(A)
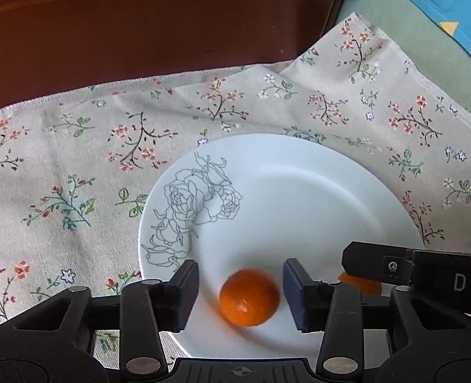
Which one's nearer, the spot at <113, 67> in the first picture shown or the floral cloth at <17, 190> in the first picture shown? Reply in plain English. The floral cloth at <17, 190> in the first picture shown is closer to the camera.
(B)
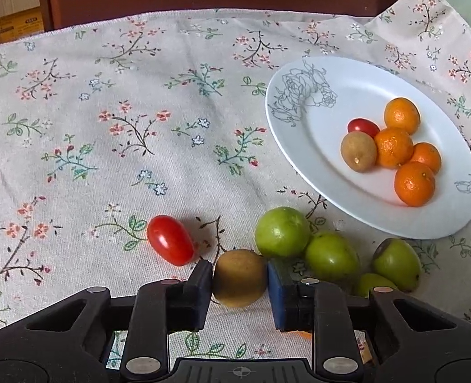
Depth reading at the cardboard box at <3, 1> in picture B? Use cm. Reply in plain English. I'd say 31.9 cm.
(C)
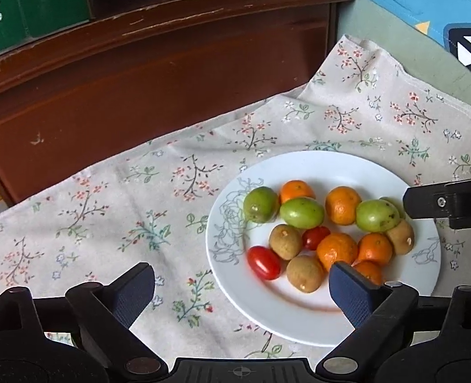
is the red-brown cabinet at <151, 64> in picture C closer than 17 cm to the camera no
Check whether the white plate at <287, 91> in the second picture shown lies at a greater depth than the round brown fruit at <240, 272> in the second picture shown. yes
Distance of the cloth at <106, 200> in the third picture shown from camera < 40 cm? yes
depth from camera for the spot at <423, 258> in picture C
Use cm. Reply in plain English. Somewhere near 25.0 cm.
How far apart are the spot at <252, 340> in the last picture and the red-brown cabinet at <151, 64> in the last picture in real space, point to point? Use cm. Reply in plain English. That's roughly 26.8 cm.
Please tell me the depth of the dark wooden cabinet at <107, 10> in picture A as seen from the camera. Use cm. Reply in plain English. I'd estimate 22.4 cm.
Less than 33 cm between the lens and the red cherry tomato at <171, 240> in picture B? yes
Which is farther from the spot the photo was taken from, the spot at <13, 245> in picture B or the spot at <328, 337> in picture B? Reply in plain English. It would be the spot at <13, 245> in picture B.
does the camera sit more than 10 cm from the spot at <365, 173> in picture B yes
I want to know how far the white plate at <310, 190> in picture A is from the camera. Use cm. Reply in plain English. 25.8 cm, roughly.
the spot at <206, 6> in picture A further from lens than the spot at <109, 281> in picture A yes
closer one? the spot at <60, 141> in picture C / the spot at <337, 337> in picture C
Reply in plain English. The spot at <337, 337> in picture C is the nearer one.
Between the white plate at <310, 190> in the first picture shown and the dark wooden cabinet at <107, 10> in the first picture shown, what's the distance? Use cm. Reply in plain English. I'd say 21.6 cm.
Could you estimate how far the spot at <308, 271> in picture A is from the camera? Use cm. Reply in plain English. It's about 21.2 cm away.
